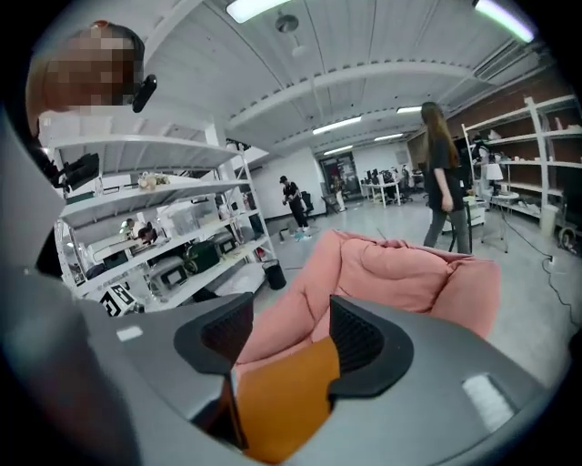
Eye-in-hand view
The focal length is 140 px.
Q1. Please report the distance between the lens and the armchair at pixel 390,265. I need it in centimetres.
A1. It's 32.7 centimetres away.

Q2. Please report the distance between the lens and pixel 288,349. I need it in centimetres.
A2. It's 47.4 centimetres away.

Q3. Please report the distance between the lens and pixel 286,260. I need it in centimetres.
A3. It's 238.8 centimetres away.

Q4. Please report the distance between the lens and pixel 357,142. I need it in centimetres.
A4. It's 437.8 centimetres away.

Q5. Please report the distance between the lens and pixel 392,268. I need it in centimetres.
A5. It's 32.1 centimetres away.

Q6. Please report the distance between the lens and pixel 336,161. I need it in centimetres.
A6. It's 493.9 centimetres away.

